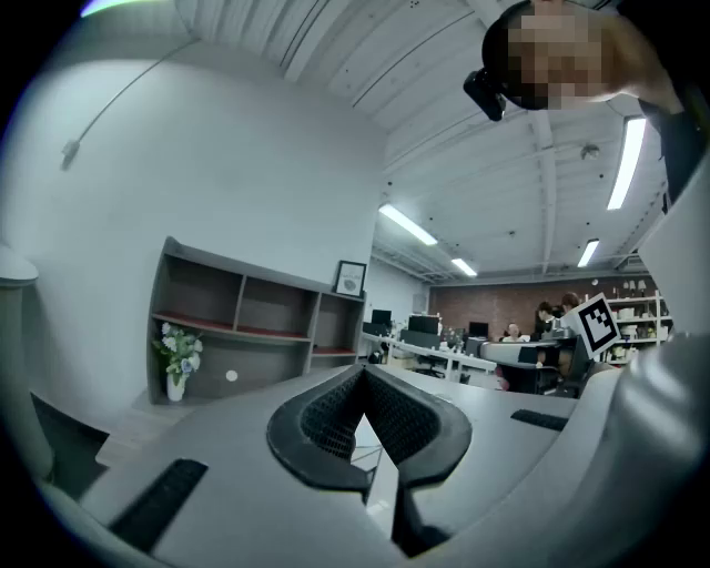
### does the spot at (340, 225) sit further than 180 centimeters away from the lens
Nope

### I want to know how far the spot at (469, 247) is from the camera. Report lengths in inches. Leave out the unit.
126.3

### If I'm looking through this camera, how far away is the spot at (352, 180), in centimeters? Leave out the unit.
102.4

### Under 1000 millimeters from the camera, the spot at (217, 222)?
Yep

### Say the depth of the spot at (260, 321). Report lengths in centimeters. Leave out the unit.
66.4

